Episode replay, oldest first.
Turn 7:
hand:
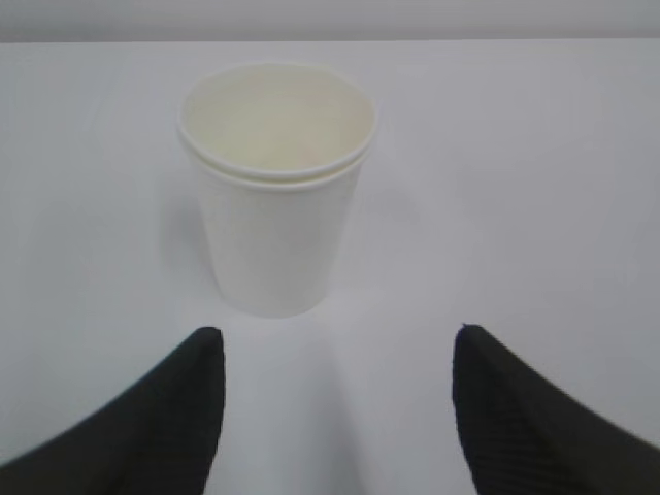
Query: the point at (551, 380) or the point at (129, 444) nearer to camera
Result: the point at (129, 444)
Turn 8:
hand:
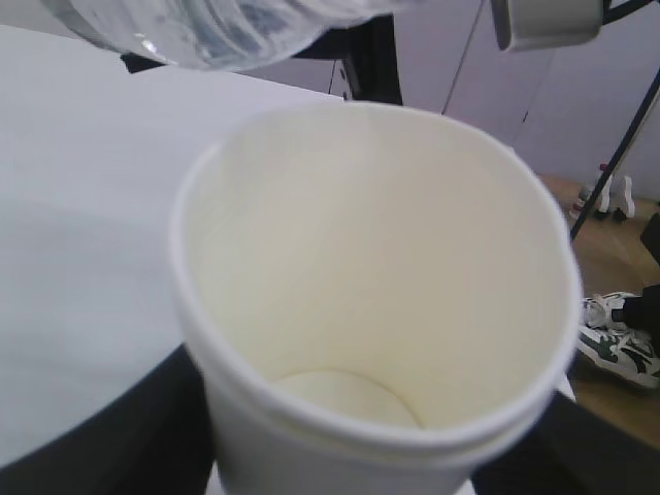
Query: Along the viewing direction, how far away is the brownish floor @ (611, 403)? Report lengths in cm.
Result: 125.6 centimeters
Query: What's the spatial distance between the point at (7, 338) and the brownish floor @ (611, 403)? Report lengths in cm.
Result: 138.0 centimeters
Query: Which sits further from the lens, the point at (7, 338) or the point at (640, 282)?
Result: the point at (640, 282)
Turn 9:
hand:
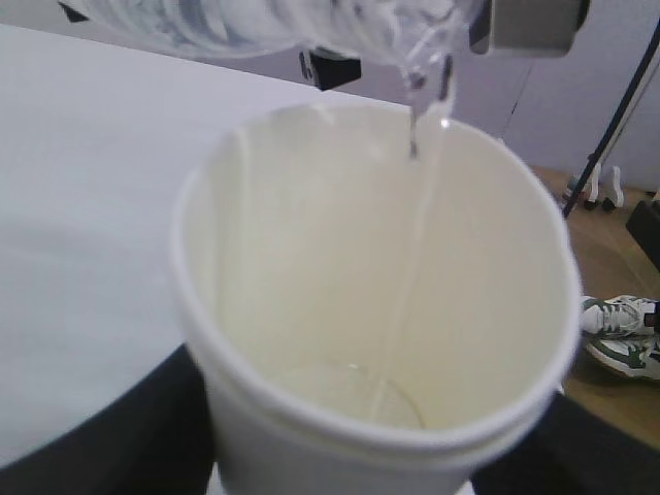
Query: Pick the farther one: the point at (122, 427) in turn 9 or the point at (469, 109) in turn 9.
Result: the point at (469, 109) in turn 9
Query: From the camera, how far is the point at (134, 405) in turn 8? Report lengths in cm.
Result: 7.7 centimeters
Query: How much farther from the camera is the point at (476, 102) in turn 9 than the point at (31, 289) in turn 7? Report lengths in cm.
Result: 178.4 centimeters
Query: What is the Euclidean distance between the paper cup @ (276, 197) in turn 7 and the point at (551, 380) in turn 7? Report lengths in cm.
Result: 14.3 centimeters
